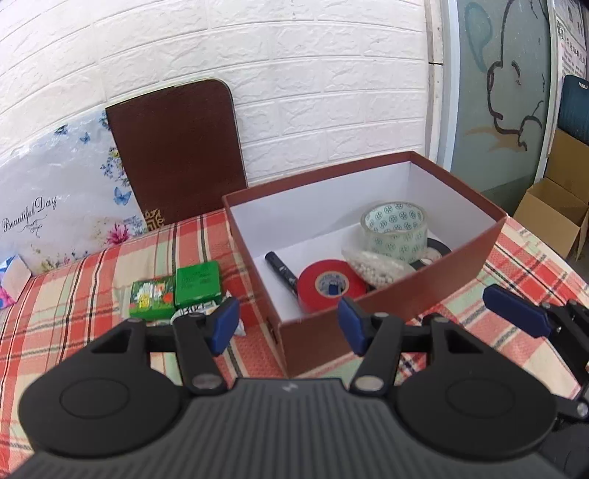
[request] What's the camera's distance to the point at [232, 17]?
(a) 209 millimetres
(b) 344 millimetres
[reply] b
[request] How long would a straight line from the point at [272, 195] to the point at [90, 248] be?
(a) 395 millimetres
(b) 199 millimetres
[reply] a
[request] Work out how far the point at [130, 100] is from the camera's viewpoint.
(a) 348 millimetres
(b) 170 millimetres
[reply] a
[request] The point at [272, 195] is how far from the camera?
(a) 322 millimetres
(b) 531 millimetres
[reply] a
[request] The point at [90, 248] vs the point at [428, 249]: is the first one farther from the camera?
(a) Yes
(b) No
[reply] a
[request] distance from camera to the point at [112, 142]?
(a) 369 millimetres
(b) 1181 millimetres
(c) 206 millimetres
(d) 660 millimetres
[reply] a
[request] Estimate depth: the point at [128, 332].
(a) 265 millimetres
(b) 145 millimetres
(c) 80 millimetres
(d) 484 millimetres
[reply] c
